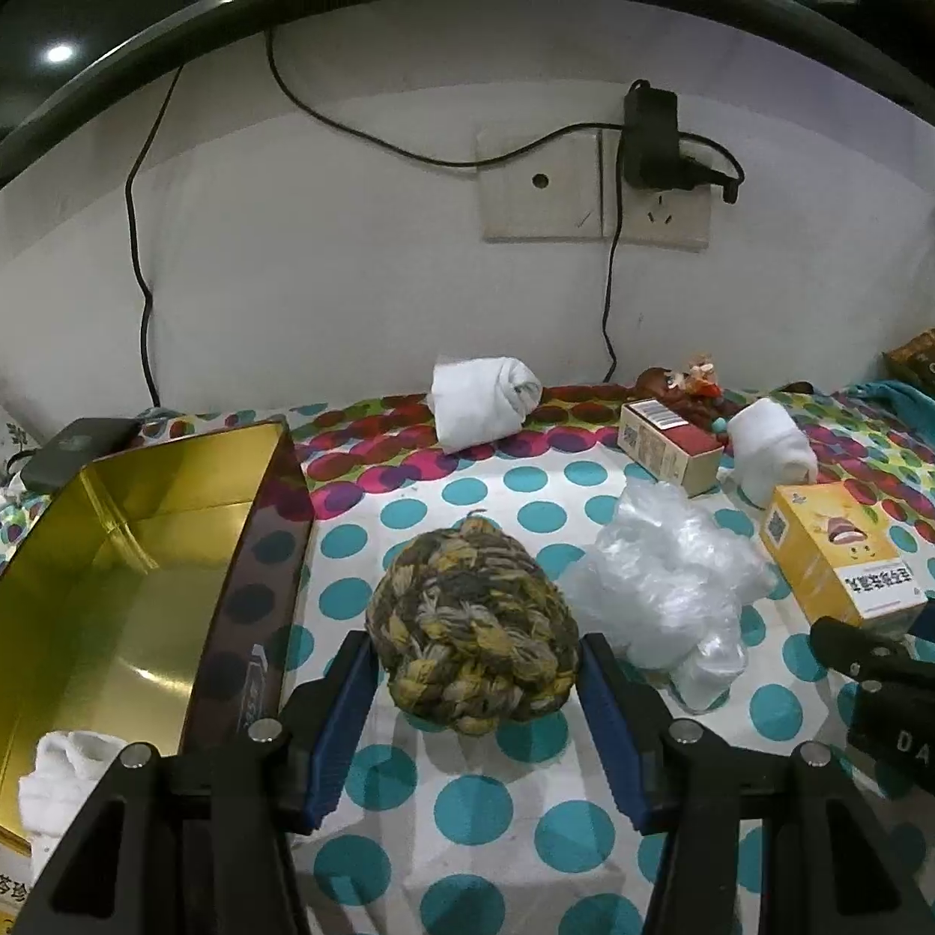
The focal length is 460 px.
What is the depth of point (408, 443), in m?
0.288
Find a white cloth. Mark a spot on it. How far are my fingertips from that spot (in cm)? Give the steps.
Where the fingertips would meet: pixel (473, 636), depth ≈ 13.1 cm
White cloth: pixel (480, 400), depth ≈ 25.0 cm
Ahead = object depth - fingertip depth = 25.0 - 13.1 = 11.9 cm
Right of the fingertips ≈ 0.3 cm
Down from the fingertips ≈ -9.9 cm
Distance = √(ahead² + right² + down²) = √(11.9² + 0.3² + (-9.9)²) = 15.5 cm
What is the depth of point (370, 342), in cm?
32.5
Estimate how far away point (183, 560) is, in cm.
21.2
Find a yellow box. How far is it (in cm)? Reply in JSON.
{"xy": [838, 560], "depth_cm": 14.6}
